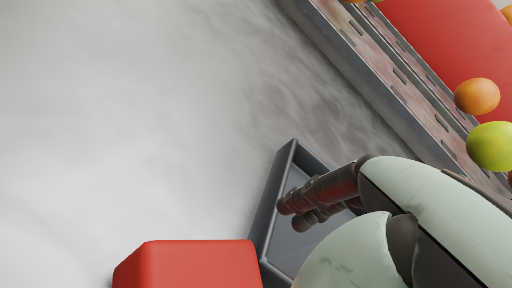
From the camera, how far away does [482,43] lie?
1083 mm

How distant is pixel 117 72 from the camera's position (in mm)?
251

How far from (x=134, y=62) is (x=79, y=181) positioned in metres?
0.13

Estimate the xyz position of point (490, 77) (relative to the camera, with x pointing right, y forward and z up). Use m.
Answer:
(0.881, 1.120, 0.250)

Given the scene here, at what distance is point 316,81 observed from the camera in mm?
515

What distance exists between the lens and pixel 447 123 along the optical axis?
874mm

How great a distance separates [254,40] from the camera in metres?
0.45

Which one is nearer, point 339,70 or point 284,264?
point 284,264

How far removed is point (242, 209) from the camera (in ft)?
0.84

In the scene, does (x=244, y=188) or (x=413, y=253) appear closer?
(x=413, y=253)

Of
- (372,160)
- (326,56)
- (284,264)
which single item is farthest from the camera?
(326,56)

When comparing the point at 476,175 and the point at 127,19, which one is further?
the point at 476,175

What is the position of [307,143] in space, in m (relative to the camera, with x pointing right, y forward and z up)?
(0.066, 0.383, 0.001)

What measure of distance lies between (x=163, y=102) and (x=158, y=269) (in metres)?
0.16

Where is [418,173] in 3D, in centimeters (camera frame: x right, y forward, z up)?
(4.6, 8.4, -0.8)

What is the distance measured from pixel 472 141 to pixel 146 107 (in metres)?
0.68

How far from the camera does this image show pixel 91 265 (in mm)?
165

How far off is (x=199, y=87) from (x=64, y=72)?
0.12 metres

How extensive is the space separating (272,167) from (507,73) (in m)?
1.24

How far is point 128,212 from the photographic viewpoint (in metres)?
0.19

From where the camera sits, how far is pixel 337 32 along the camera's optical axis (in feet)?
1.86

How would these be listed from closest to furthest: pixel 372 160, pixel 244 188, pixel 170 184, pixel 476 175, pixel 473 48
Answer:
1. pixel 372 160
2. pixel 170 184
3. pixel 244 188
4. pixel 476 175
5. pixel 473 48

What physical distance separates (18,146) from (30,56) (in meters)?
0.07
